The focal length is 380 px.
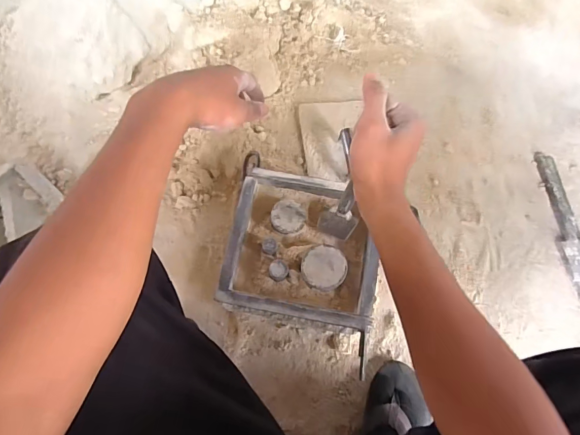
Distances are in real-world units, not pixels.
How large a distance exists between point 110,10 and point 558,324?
1.012 meters

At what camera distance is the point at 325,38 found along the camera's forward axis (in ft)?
2.899

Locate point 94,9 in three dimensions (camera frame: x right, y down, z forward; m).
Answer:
(-0.361, -0.384, 0.696)

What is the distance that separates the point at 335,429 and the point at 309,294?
23.8cm

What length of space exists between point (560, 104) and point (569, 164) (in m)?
0.146

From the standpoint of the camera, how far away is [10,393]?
19.8 cm

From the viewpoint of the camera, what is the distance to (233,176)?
2.540 ft

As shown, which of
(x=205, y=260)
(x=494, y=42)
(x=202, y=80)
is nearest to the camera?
(x=202, y=80)

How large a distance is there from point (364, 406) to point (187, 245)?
43.2 cm

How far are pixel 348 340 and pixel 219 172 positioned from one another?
41.1cm

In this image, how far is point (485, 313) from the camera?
2.341ft

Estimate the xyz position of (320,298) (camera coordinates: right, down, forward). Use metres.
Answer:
(0.050, 0.131, 0.613)

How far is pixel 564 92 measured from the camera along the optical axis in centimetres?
86.5

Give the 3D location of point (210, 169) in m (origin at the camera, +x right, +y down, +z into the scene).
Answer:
(-0.162, -0.098, 0.765)

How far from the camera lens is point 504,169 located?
80.9 cm

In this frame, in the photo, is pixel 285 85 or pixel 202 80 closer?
pixel 202 80

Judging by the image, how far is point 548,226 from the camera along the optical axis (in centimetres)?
77.0

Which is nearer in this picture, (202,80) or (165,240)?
(202,80)

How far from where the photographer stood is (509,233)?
765 mm

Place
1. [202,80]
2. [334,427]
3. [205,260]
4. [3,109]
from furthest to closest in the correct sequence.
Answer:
[3,109] → [205,260] → [334,427] → [202,80]

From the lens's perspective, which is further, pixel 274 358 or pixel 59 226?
pixel 274 358

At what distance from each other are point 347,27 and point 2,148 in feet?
2.648

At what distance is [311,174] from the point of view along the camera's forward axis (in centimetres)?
79.1
